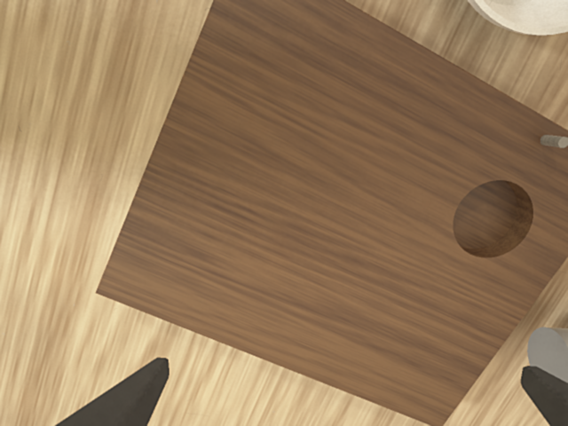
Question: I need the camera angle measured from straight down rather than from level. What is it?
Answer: 16°

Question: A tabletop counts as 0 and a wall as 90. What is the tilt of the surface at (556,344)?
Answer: 90°

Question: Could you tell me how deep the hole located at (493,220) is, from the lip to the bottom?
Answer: 0.5in

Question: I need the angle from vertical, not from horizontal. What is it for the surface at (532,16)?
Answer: 34°

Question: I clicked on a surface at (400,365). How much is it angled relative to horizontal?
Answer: 0°

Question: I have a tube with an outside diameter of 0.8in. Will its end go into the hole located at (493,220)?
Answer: Yes

